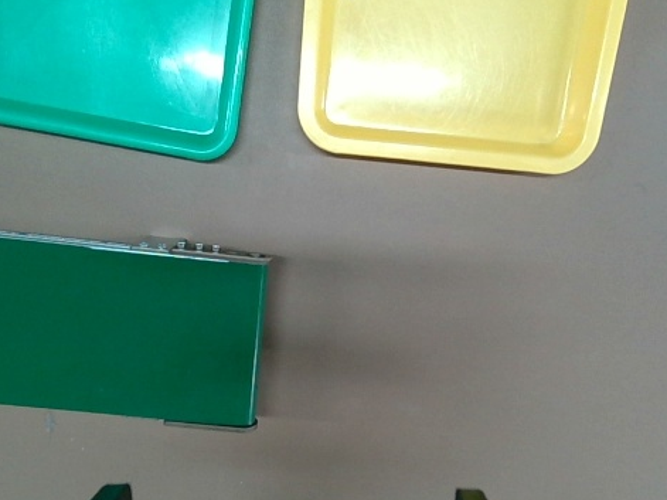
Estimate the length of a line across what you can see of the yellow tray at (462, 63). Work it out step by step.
Physical size ~ 26.5 cm
Opposite edges: (301, 51), (612, 68)
Size in pixels = sqrt((612 - 301)**2 + (68 - 51)**2) = 311 px
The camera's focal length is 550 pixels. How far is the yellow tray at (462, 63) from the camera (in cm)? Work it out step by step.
Depth = focal length * physical size / size in pixels = 550 * 26.5 / 311 = 46.9 cm
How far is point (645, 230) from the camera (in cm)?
52.6
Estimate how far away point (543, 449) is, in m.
0.585
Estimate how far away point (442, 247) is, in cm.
52.5
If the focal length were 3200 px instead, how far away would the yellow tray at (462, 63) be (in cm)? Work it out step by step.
Depth = focal length * physical size / size in pixels = 3200 * 26.5 / 311 = 272.7 cm
